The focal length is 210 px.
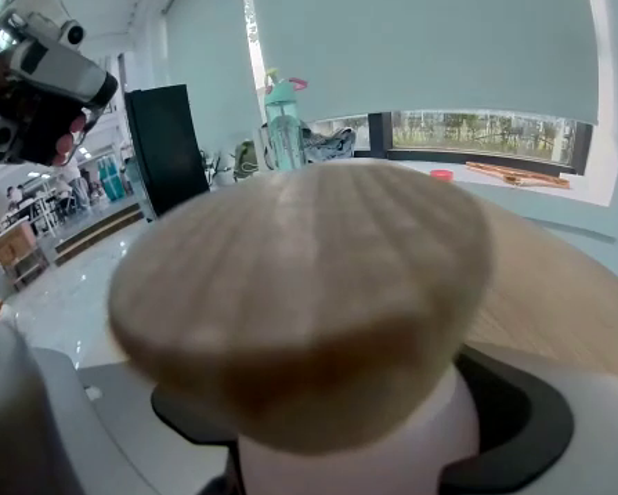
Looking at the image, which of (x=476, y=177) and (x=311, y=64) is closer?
(x=476, y=177)

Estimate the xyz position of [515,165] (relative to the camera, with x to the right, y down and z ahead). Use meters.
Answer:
(0.827, -0.339, 0.559)

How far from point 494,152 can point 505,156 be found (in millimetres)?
70

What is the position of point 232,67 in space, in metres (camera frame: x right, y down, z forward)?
(-0.641, -1.347, 1.274)

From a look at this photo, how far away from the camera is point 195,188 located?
1414 millimetres

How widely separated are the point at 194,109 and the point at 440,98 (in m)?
2.436

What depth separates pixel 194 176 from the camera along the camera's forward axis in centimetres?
137.3

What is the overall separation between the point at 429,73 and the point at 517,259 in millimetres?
845

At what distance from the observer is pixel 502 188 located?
45.9 centimetres

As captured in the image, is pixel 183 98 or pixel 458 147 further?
pixel 183 98

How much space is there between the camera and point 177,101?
1.112 m

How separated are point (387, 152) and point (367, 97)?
293 mm

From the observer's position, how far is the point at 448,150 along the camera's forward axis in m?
0.780

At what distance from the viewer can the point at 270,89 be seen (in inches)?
15.86

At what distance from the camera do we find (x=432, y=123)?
82.1 cm

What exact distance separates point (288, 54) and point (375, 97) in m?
0.640

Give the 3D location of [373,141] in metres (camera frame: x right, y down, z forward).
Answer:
(0.312, -0.535, 0.936)

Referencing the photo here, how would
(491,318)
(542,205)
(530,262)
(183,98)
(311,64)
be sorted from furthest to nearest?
(183,98) → (311,64) → (542,205) → (530,262) → (491,318)

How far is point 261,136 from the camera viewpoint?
111.8cm

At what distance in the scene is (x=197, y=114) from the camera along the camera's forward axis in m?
1.962

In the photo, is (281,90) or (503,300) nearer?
(503,300)

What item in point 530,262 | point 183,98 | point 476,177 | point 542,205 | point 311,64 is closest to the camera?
point 530,262

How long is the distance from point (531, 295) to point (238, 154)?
59.00 inches
